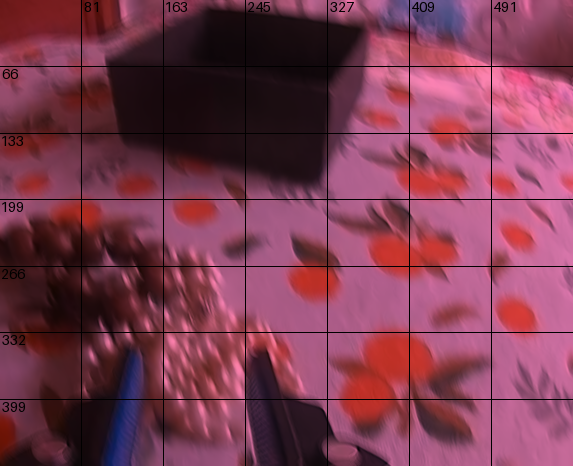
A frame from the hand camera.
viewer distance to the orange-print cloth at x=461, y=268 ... 207mm
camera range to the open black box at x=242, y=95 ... 221mm
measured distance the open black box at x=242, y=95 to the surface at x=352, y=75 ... 73mm
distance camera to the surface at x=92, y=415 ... 84mm
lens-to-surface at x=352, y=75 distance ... 256mm
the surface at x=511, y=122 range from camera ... 326mm
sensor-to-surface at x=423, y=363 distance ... 167mm
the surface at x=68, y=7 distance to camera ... 1118mm
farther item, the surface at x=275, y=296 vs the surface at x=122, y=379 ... the surface at x=275, y=296
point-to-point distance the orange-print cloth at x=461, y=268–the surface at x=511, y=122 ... 183mm
